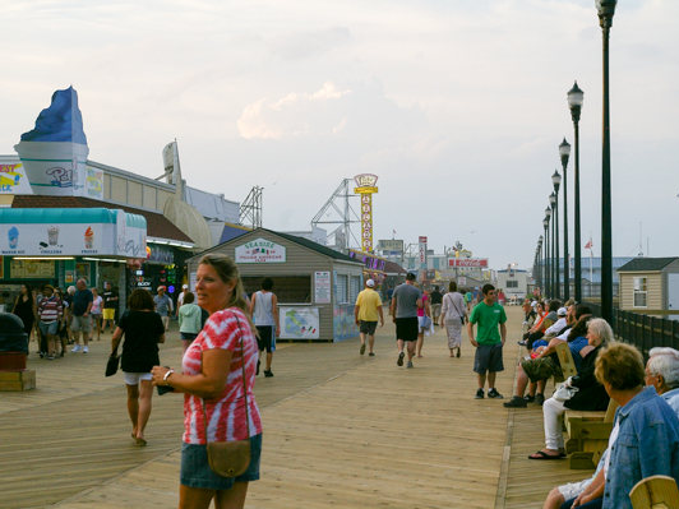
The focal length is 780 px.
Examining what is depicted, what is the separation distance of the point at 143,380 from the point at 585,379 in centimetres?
446

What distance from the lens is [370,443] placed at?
8175 millimetres

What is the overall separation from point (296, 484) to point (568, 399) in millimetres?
2760

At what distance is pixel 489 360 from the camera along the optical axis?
1133cm

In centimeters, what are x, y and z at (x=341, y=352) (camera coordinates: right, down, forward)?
(5, 242, 1933)

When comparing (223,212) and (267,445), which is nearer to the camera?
(267,445)

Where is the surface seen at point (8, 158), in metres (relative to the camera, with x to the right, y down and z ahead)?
(-13.36, -3.86, 31.89)

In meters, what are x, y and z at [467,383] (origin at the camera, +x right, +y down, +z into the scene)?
(2.15, 2.16, 13.11)

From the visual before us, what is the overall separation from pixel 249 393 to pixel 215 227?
4055 centimetres

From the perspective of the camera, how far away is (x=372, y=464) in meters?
7.23

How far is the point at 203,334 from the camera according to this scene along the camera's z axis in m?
3.50

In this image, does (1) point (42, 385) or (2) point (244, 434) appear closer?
(2) point (244, 434)

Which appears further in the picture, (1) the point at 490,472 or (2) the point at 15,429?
(2) the point at 15,429

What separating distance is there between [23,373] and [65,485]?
6660 mm

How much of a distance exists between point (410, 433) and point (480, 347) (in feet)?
9.96

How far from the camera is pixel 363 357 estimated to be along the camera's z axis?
17681mm

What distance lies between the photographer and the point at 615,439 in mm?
3908

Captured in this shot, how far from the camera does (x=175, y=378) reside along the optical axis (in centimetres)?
346

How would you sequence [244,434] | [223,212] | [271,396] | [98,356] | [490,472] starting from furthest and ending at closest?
1. [223,212]
2. [98,356]
3. [271,396]
4. [490,472]
5. [244,434]

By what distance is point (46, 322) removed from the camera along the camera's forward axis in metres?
17.7

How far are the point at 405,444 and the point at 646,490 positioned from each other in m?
5.10

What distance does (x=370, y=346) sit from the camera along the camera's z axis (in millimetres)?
18162

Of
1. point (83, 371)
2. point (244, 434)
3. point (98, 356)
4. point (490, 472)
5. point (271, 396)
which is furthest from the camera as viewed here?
point (98, 356)
